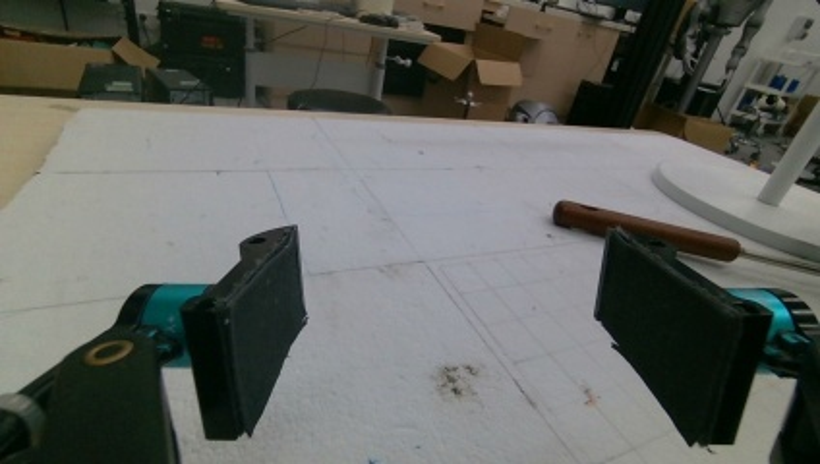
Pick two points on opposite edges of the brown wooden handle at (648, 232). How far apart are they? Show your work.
Actual span ≈ 12.7 cm
Endpoints: (553, 211), (740, 253)
Apparent span = √((740 − 553)² + (253 − 211)²) = 192 px
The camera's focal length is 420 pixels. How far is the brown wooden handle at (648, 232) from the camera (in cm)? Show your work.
Depth = focal length × actual span / apparent span = 420 × 12.7 / 192 = 27.8 cm
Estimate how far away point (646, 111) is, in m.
2.643
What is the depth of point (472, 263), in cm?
24.4
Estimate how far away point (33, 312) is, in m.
0.161
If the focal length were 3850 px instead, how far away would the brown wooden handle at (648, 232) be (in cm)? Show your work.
Depth = focal length × actual span / apparent span = 3850 × 12.7 / 192 = 254.7 cm
